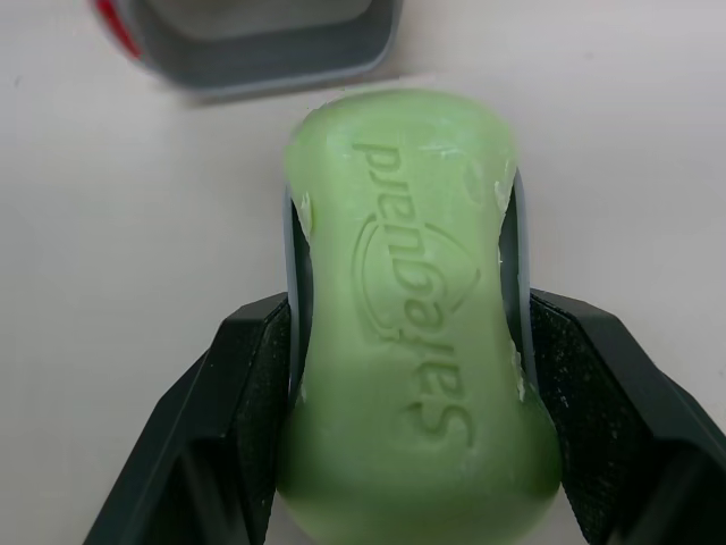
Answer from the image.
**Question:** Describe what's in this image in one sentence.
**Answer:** A green Safeguard soap bar sits between two black gripper fingers over a gray holder on a pale surface, with part of another gray container at the top edge.

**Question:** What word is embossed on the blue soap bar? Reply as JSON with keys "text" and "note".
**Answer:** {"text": "Safeguard", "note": "the soap bar is green, not blue"}

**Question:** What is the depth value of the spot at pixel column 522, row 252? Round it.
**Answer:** about 9 cm

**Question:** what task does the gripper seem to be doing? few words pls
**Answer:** Handling a bar of soap

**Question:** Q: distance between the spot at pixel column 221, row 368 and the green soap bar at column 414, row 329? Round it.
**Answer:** about 3 cm

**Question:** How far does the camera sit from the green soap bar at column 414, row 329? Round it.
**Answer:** about 7 cm

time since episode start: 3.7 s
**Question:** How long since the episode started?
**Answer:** It has been 3.7 s since the episode started.

